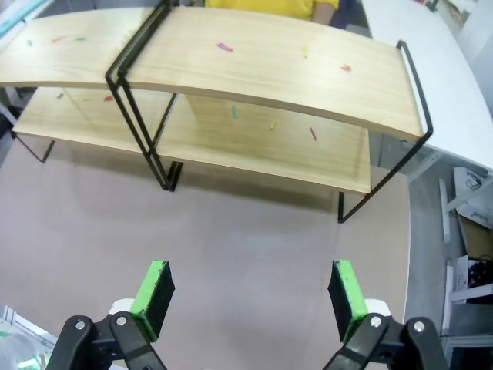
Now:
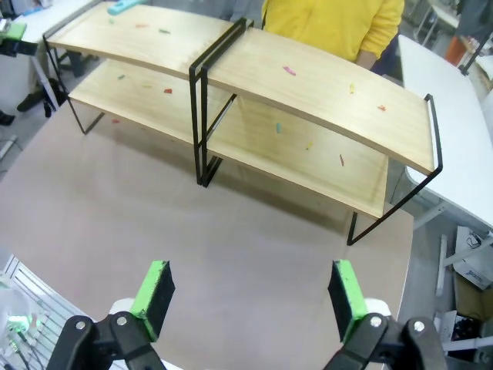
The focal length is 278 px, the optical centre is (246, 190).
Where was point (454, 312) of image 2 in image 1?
[466, 257]
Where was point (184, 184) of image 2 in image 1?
[150, 193]
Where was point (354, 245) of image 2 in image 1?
[346, 222]
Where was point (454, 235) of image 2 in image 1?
[452, 178]
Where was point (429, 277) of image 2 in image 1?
[434, 225]
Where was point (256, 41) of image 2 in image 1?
[182, 21]
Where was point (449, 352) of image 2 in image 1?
[467, 300]
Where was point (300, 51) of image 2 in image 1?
[237, 20]
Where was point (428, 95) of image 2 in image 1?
[400, 42]
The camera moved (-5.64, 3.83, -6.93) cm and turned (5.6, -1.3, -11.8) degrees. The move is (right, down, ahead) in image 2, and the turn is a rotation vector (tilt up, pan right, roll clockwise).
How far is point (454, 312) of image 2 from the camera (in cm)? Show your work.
Match in image 1: (466, 257)
Lens distortion: too large to triangulate
Depth by eye ~ 133.5 cm
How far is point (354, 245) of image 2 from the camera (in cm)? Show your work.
Match in image 1: (346, 222)
Lens distortion: too large to triangulate
Depth by eye ~ 66.9 cm
